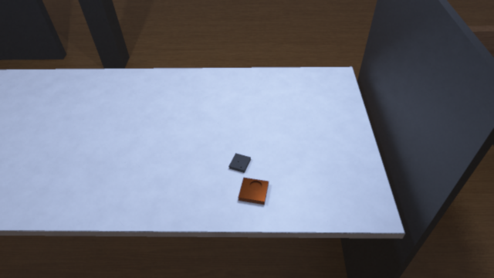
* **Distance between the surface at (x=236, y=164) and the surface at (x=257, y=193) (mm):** 137mm
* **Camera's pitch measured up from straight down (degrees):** 44°
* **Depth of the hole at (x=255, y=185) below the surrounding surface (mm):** 7mm
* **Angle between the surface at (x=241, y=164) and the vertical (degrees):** 89°
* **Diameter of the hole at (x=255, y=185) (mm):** 39mm
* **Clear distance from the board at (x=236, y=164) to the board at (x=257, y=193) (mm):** 30mm
